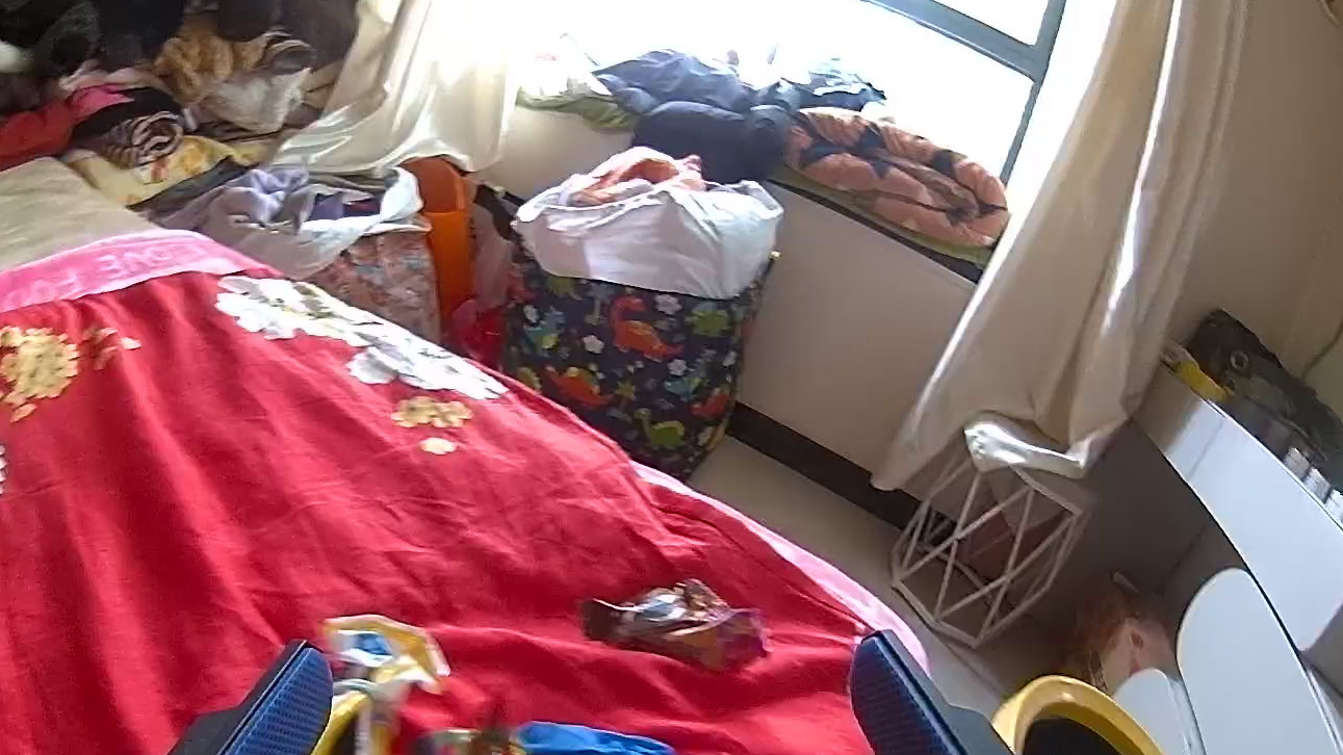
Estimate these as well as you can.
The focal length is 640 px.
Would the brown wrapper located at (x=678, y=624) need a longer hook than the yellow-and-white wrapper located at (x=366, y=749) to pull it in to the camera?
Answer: yes
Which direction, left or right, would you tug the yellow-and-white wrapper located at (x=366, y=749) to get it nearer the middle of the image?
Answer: right
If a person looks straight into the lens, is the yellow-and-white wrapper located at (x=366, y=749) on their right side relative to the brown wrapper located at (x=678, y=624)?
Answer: yes
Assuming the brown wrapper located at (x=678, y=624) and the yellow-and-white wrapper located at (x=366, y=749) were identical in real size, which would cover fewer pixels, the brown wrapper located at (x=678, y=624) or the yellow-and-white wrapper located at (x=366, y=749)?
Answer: the brown wrapper
